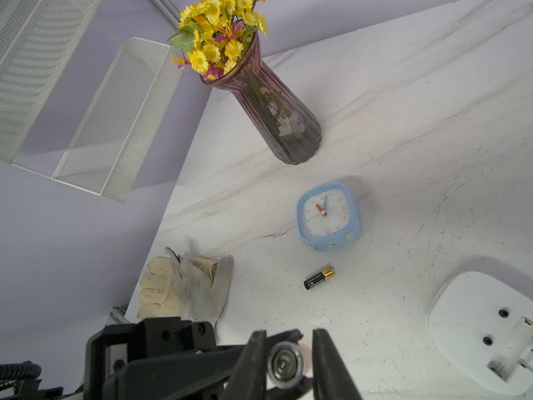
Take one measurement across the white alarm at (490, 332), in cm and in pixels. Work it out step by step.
Real span ~ 9.0 cm
Edge pixels: (464, 372), (518, 291)
Span in the image = sqrt((518 - 464)**2 + (372 - 291)**2) = 97 px
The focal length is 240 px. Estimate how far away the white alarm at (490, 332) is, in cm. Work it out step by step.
Distance from the camera = focal length * real span / span in the image = 240 * 9.0 / 97 = 22.3 cm
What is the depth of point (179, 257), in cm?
50.8
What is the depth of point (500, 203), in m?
0.291
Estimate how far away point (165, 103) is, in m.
0.530
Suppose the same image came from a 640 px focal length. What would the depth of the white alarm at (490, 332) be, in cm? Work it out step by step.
Distance from the camera = focal length * real span / span in the image = 640 * 9.0 / 97 = 59.4 cm
